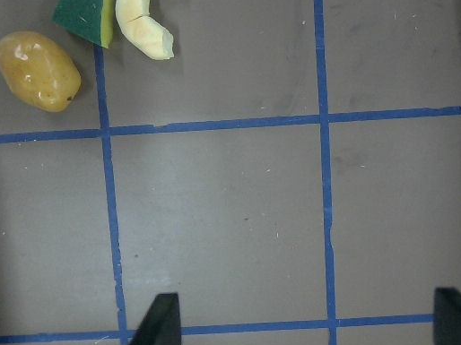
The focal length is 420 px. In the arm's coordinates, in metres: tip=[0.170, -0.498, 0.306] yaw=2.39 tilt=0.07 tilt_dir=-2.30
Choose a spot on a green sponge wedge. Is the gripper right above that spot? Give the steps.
Green sponge wedge: at (84, 9)
Spot straight below the gripper: (286, 192)
Gap right in the picture: about -0.203 m
Gap up in the picture: about 0.197 m
Picture right, in the arm's axes = (cos(yaw), sin(yaw)) = (cos(2.39), sin(2.39)) = (-0.731, 0.683)
Picture up, in the arm's axes = (-sin(yaw), cos(yaw)) = (-0.683, -0.731)
Move = gap right * picture right + gap up * picture up = -0.203 * (-0.731, 0.683) + 0.197 * (-0.683, -0.731) = (0.014, -0.283) m
New position = tip + move = (0.170, -0.498) + (0.014, -0.283) = (0.184, -0.781) m
Length of the move = sqrt(0.014^2 + (-0.283)^2) = 0.283 m
Lined up (within 0.02 m)? 0.283 >= 0.02, so no
